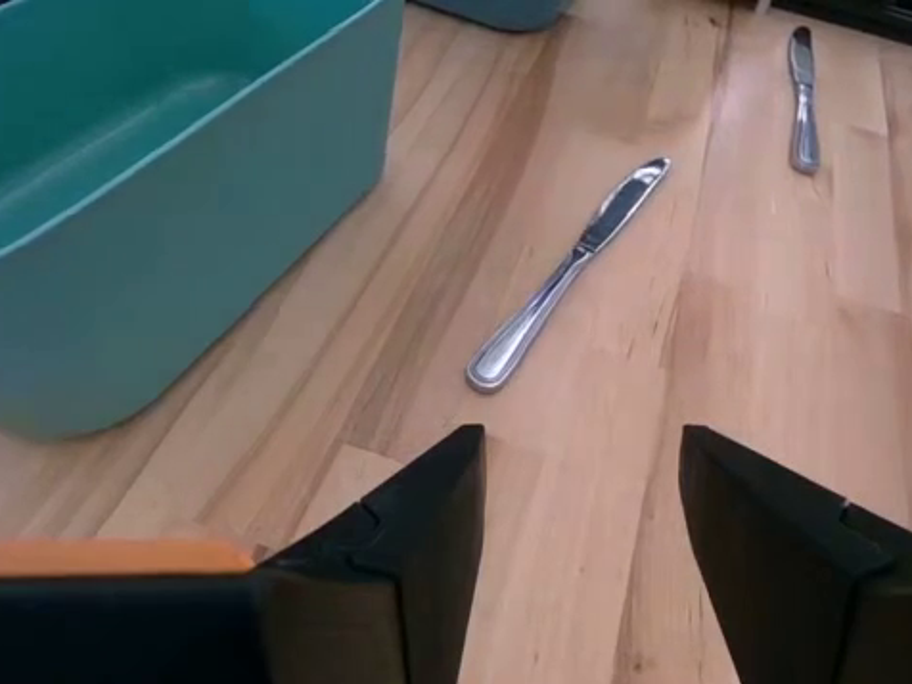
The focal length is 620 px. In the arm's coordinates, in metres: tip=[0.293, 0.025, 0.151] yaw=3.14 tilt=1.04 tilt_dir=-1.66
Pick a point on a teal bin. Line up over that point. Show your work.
Teal bin: at (100, 83)
Where the gripper would land: (501, 661)
Offset right in the picture ≈ -0.233 m
Offset up in the picture ≈ 0.275 m
Picture right, in the arm's axes = (cos(yaw), sin(yaw)) = (cos(3.14), sin(3.14)) = (-1.000, 0.002)
Picture up, in the arm's axes = (-sin(yaw), cos(yaw)) = (-0.002, -1.000)
Move = offset right × picture right + offset up × picture up = -0.233 × (-1.000, 0.002) + 0.275 × (-0.002, -1.000) = (0.232, -0.275) m
Goal = tip + move = (0.293, 0.025) + (0.232, -0.275) = (0.525, -0.250) m
Length of the move = √(0.232² + (-0.275)²) = 0.360 m
Already lined up (within 0.02 m)? 0.360 ≥ 0.02, so no
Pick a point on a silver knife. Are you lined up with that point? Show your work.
Silver knife: at (497, 361)
Where the gripper would land: (501, 661)
Offset right in the picture ≈ -0.006 m
Offset up in the picture ≈ 0.129 m
Picture right, in the arm's axes = (cos(yaw), sin(yaw)) = (cos(3.14), sin(3.14)) = (-1.000, 0.002)
Picture up, in the arm's axes = (-sin(yaw), cos(yaw)) = (-0.002, -1.000)
Move = offset right × picture right + offset up × picture up = -0.006 × (-1.000, 0.002) + 0.129 × (-0.002, -1.000) = (0.006, -0.129) m
Goal = tip + move = (0.293, 0.025) + (0.006, -0.129) = (0.299, -0.104) m
Length of the move = √(0.006² + (-0.129)²) = 0.129 m
Lined up (within 0.02 m)? 0.129 ≥ 0.02, so no
